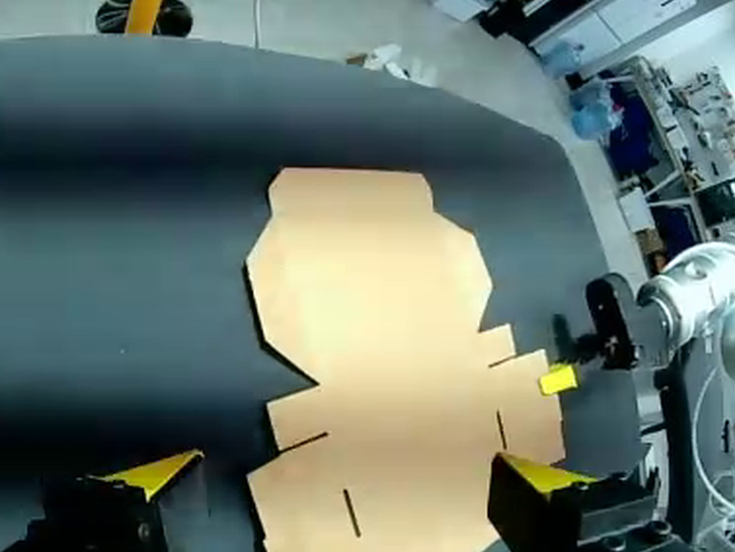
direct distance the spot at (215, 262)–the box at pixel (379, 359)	0.154 m
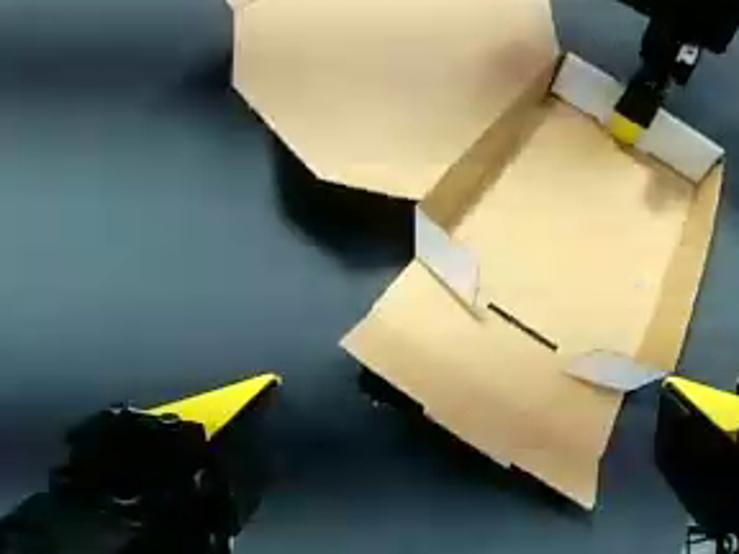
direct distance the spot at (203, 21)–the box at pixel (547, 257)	0.294 m
